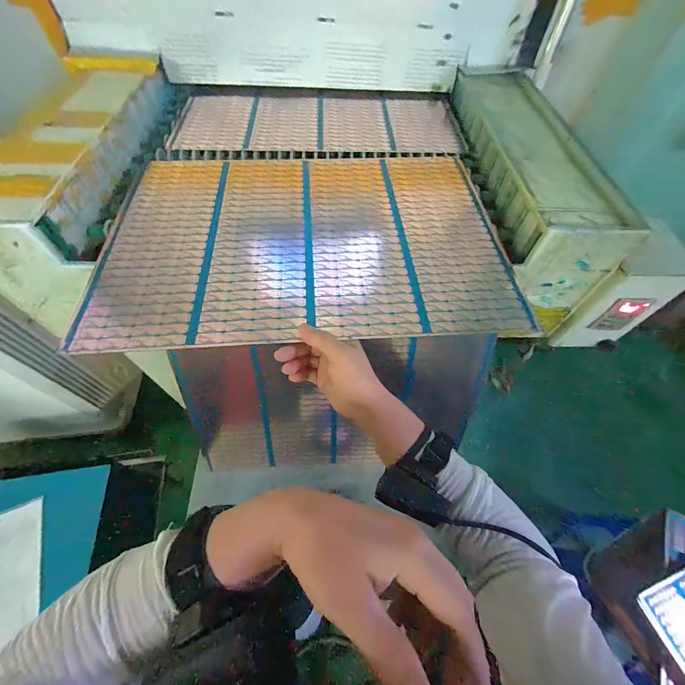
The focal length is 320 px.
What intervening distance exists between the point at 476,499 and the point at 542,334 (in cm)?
47.4

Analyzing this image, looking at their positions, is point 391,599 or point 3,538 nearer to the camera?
point 391,599

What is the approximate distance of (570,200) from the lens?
20.08 inches

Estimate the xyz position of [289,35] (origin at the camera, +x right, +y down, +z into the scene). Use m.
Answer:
(-0.117, -0.673, 0.710)

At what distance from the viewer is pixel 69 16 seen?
65.8 cm

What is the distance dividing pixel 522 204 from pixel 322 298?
358mm

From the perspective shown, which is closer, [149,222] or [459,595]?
[459,595]

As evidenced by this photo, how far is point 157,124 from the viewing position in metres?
0.736

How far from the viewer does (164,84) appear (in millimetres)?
750

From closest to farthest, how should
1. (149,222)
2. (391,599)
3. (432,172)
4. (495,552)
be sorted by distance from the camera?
(391,599) → (495,552) → (149,222) → (432,172)

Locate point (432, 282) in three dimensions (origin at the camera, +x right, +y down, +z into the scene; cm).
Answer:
(12.8, -8.5, 46.1)

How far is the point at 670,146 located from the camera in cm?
101.2

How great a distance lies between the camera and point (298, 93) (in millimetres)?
783

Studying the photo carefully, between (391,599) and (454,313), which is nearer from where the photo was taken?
(391,599)

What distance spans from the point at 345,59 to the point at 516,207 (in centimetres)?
56.6

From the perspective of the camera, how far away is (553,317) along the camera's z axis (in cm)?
61.0

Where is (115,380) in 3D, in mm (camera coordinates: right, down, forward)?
(-825, 137, 1180)

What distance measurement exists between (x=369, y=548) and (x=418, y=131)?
0.789 meters

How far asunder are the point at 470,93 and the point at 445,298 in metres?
0.581

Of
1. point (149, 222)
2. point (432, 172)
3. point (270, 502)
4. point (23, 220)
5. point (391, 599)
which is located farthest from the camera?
point (432, 172)

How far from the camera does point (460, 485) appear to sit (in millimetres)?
335

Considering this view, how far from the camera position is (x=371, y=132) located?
2.262 ft

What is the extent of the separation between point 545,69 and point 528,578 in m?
0.935
